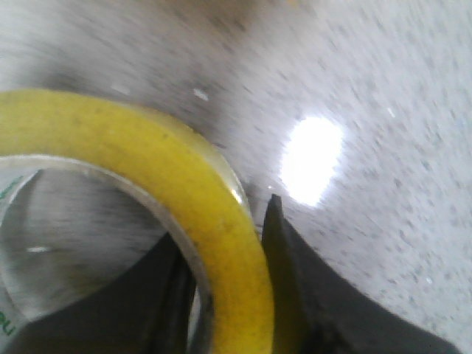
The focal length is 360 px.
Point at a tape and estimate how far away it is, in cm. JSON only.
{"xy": [143, 145], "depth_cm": 8.4}
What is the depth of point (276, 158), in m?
0.158
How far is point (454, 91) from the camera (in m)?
0.155
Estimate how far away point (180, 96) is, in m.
0.157
